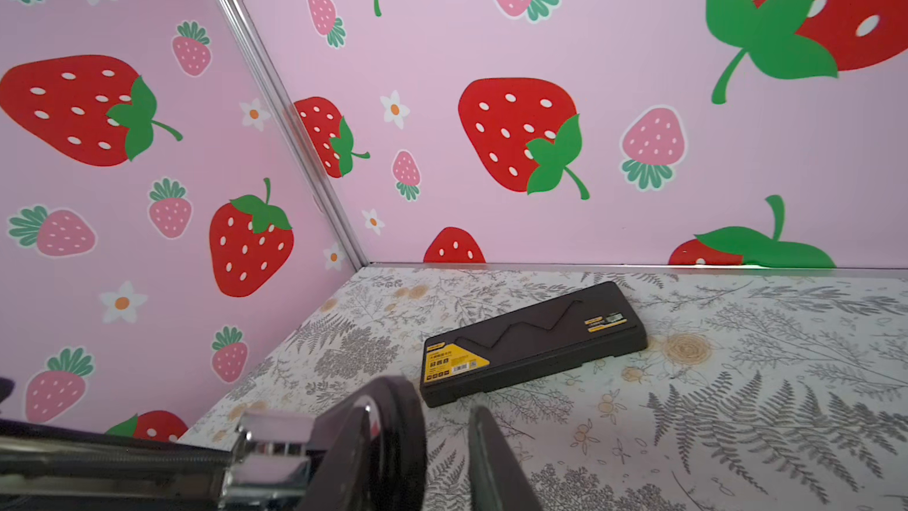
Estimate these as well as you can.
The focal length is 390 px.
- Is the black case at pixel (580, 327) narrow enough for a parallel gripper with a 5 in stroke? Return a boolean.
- true
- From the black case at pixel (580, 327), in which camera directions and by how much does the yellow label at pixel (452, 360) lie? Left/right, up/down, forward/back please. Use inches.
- left 5.4 in, down 1.9 in, forward 1.5 in
